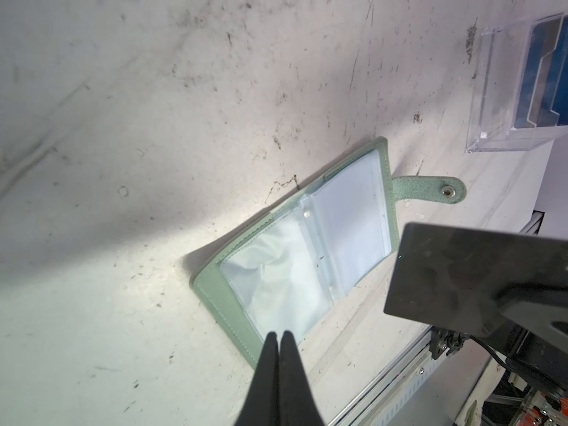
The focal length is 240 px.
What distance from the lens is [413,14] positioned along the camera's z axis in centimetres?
15.5

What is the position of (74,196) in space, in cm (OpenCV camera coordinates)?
(-8.2, -0.6, 9.1)

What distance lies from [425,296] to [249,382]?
0.133 m

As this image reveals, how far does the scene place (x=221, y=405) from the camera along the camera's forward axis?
0.166 m

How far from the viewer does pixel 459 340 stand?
1.336 feet

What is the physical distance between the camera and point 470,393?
1.945ft

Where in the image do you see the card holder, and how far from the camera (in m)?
(220, 300), 0.140 m

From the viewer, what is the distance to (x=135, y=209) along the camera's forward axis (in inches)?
4.07

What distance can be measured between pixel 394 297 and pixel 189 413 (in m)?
0.144

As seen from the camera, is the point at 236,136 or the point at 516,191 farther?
the point at 516,191

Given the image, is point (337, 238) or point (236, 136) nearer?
point (236, 136)

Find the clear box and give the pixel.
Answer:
(489, 121)

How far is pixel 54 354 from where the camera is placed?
0.104m

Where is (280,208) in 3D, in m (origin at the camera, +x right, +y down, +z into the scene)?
(-0.002, -0.003, 0.143)

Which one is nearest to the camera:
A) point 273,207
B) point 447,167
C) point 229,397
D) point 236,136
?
point 236,136

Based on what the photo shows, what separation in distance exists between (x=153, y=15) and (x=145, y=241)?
0.282 ft

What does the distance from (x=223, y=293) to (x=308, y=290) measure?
66 millimetres

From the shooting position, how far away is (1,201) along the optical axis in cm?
8.1

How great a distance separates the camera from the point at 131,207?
0.102 meters
